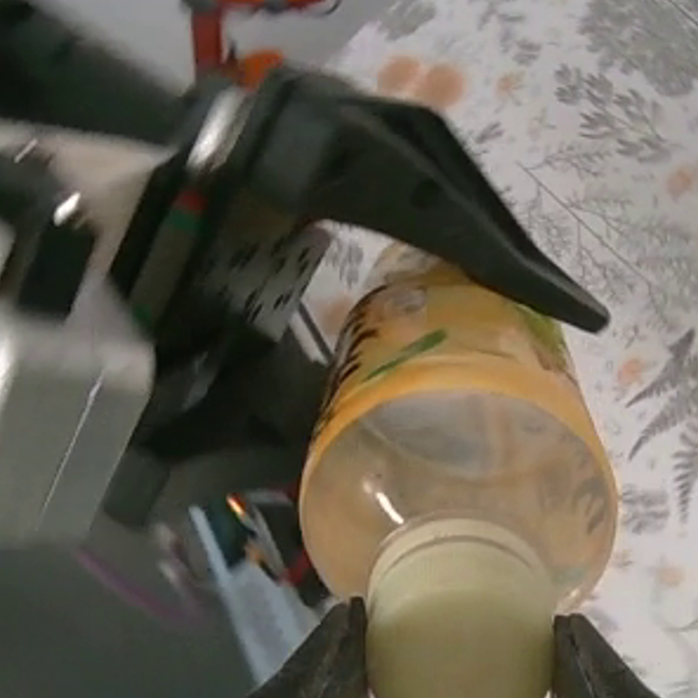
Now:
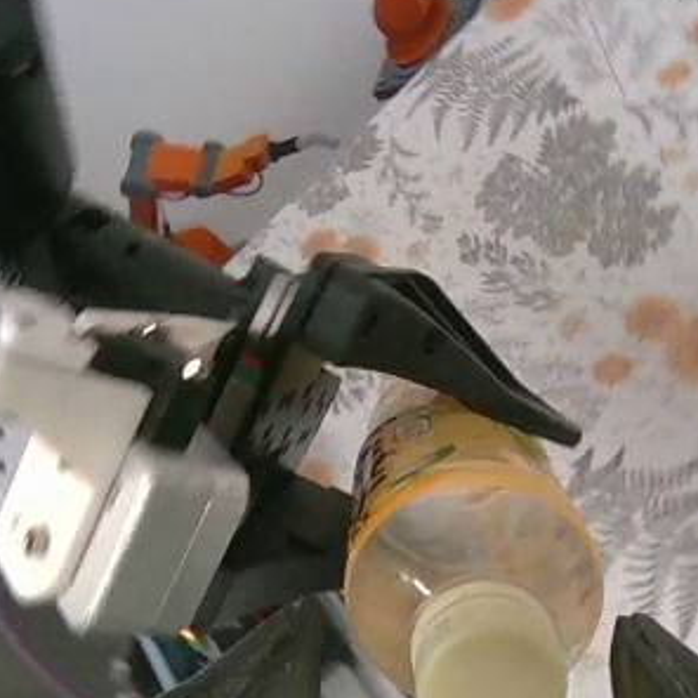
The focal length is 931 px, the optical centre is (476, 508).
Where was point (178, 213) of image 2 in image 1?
[245, 33]
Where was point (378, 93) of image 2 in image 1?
out of view
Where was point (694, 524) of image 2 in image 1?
out of view
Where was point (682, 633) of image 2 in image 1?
out of view
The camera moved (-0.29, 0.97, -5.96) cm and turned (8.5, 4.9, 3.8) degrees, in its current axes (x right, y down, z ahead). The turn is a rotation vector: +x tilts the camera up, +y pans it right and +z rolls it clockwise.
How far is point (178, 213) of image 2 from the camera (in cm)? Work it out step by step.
Same point in image 1: (245, 33)
Lens distortion: small
With the camera's turn undone = (245, 33) rotated by (-8.5, -4.9, -3.8) degrees = (149, 204)
Shift in x = 149 - 178 = -29 px
Pixels from centre = 149 - 476 = -327 px
Depth = (focal length · move right - pixels from centre · move ahead) / shift = (931 · (-0.29) - (-327) · (-5.96)) / (-29) = (-269.99 - 1948.92) / (-29) = -2218.91 / (-29) = 76.5 cm
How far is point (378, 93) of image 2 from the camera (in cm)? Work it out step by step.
Same point in image 1: out of view, so can't triangulate
Depth ≈ 79.8 cm
